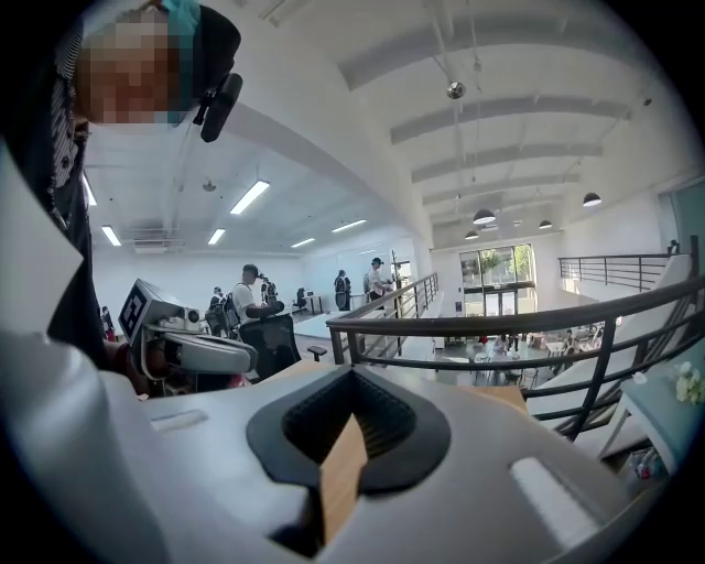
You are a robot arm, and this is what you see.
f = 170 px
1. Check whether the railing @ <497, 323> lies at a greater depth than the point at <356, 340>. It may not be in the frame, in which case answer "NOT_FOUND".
No
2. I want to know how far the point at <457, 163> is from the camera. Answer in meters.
2.92
